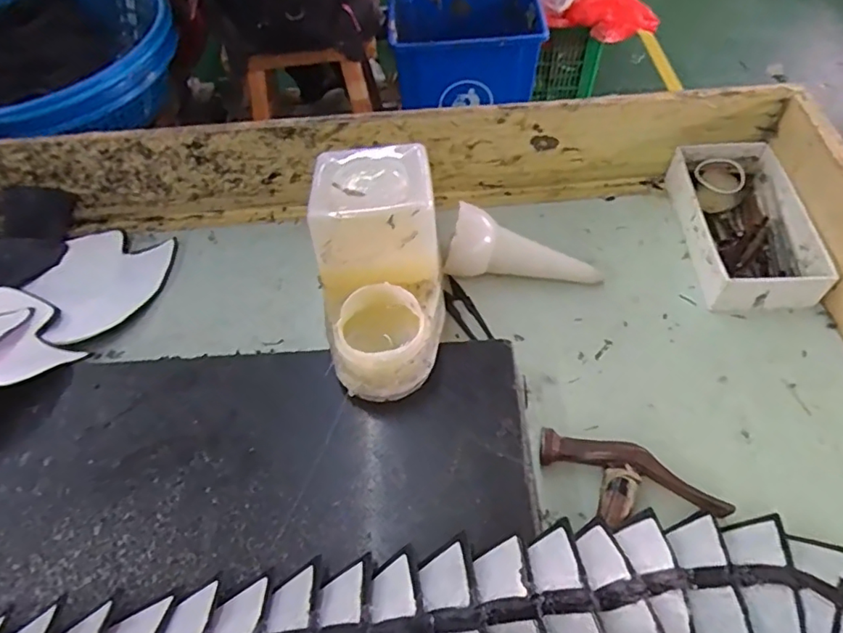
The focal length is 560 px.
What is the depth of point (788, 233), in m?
0.542
